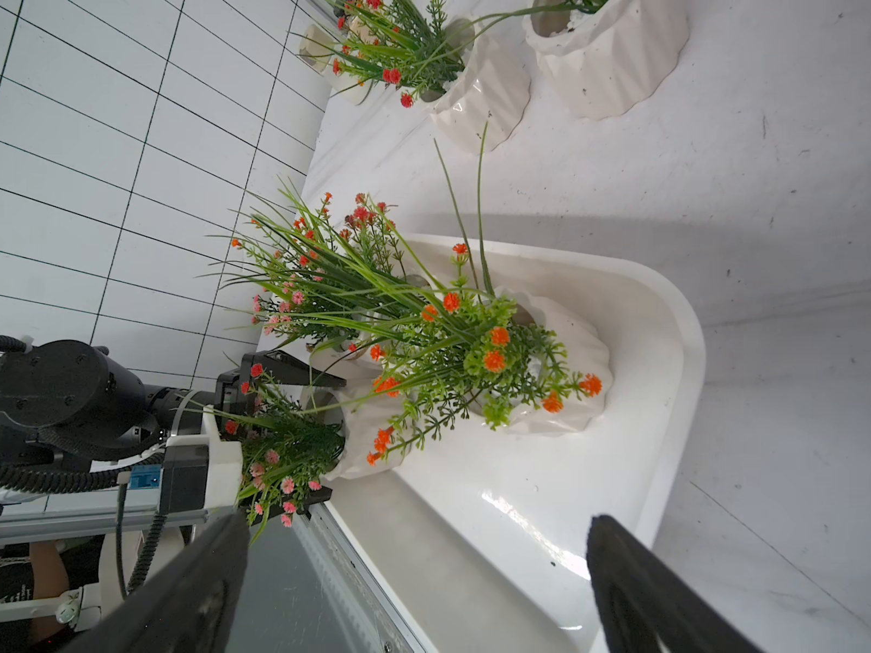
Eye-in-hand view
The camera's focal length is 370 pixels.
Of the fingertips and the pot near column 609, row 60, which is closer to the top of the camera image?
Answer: the pot near column 609, row 60
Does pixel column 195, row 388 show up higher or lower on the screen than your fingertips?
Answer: higher
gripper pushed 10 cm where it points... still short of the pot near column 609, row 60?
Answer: yes
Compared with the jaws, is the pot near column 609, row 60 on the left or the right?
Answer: right
